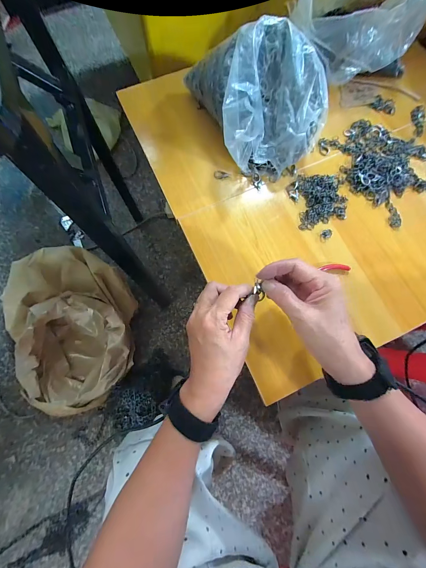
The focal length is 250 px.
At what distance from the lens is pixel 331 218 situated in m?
0.391

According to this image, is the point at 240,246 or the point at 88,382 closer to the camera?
the point at 240,246

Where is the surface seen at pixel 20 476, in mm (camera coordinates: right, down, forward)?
(-555, 553, 721)

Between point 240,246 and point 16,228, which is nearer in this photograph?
point 240,246

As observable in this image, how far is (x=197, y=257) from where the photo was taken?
1.226ft

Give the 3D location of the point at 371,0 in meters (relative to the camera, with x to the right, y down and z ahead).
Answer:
(0.294, -0.526, 0.465)

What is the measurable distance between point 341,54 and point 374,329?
48.5 cm

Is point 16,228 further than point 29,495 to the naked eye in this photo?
Yes

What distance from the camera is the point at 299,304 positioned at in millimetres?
263

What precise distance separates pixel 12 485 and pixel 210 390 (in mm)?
866

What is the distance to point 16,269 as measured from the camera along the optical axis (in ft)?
2.431

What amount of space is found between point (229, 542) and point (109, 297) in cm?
64.2

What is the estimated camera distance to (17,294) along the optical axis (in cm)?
73.1

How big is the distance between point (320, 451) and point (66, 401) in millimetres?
686

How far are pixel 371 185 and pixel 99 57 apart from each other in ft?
4.934

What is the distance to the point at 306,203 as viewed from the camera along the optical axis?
39.7 cm

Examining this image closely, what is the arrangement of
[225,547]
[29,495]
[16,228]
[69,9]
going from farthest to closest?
1. [69,9]
2. [16,228]
3. [29,495]
4. [225,547]

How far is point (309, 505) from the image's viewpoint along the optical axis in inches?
16.57

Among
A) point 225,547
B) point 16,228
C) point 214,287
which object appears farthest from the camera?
point 16,228

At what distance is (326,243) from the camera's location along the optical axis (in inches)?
15.02

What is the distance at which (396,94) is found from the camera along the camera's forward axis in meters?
0.464

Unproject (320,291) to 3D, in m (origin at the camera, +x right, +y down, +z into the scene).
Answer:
(0.109, 0.008, 0.255)

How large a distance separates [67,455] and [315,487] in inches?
27.29
